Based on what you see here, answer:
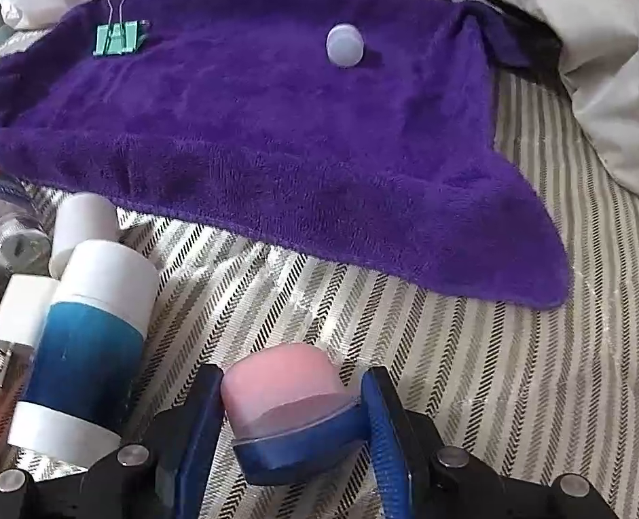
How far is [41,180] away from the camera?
178 mm

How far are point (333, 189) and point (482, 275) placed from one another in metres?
0.063

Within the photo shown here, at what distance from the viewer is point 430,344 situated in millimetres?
141

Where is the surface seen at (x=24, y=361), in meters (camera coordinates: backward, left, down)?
(-0.134, 0.118, 0.041)

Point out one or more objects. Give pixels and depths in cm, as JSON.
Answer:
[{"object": "green binder clip", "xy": [117, 39], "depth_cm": 26.9}, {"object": "purple towel", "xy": [258, 128], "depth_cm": 20.6}, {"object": "blue-and-white bottle", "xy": [88, 352], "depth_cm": 10.5}, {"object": "small pale cap", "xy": [344, 43], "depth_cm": 23.2}, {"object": "pink-and-blue jar", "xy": [288, 414], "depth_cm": 9.8}]

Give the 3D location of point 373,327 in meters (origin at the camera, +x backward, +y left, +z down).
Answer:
(-0.145, -0.019, 0.024)

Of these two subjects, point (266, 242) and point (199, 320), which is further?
point (266, 242)

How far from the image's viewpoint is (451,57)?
0.755 feet

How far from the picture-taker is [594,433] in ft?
0.389

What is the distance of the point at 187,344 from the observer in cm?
14.2

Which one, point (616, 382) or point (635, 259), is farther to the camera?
point (635, 259)

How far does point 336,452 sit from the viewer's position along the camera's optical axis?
0.099 metres

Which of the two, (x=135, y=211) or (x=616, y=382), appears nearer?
(x=616, y=382)

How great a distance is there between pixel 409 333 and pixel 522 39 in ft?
0.729

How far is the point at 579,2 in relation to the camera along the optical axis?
0.500 feet

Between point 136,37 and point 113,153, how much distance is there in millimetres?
177

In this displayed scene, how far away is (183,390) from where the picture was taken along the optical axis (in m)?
0.132

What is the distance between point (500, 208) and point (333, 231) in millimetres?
61
